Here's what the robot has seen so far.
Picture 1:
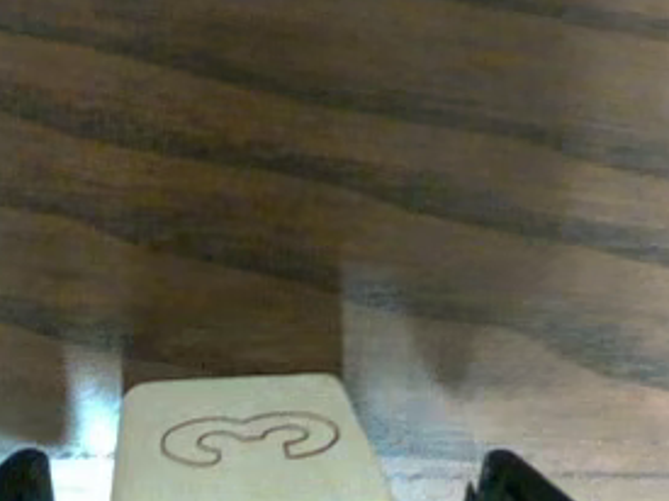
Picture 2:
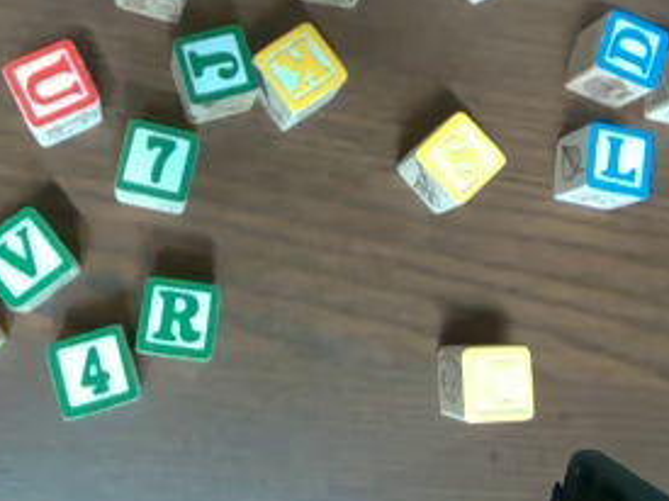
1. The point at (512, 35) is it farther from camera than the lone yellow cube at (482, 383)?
yep
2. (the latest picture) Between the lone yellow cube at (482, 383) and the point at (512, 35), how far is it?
6.7 in
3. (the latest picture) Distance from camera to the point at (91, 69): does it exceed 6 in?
yep
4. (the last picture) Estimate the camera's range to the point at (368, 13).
14.7 in
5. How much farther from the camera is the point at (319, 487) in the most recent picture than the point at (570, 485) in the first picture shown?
8.8 in
